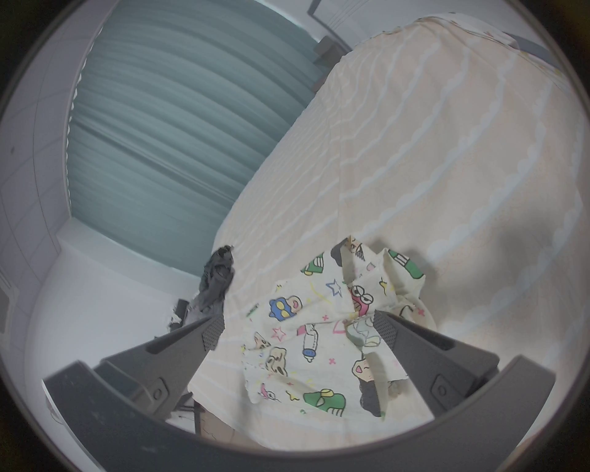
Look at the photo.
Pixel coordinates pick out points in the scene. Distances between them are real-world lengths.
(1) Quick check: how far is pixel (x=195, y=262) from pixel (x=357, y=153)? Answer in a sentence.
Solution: As the crow flies, pixel (x=195, y=262) to pixel (x=357, y=153) is 257.6 centimeters.
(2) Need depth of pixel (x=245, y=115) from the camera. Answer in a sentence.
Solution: From where the picture was taken, pixel (x=245, y=115) is about 114.1 centimeters away.
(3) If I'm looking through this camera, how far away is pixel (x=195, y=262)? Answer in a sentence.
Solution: From the viewpoint of this photo, pixel (x=195, y=262) is 218.8 centimeters away.
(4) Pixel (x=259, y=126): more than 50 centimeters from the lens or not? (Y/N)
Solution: Y
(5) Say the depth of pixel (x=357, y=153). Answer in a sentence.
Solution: Seen from the camera, pixel (x=357, y=153) lies at a depth of 28.4 centimeters.
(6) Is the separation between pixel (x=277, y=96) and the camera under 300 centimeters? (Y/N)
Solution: Y
